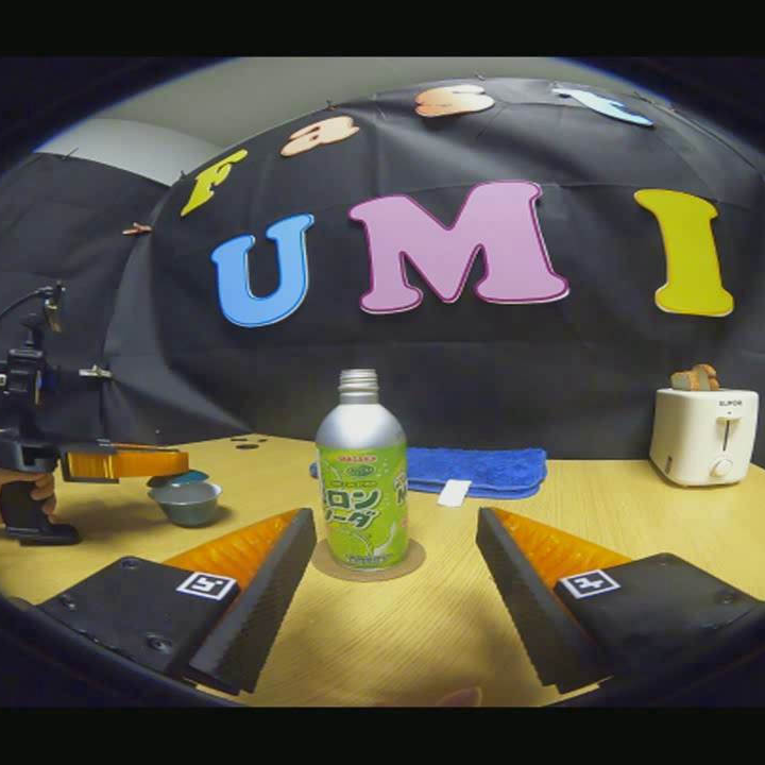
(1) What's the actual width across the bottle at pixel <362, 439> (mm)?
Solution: 64 millimeters
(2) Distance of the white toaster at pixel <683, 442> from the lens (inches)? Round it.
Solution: 12 inches
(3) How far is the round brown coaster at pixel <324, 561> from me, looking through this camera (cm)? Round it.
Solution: 26 centimeters
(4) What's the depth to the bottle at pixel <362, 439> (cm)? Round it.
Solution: 23 centimeters
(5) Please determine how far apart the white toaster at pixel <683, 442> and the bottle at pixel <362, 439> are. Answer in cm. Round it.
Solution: 40 centimeters
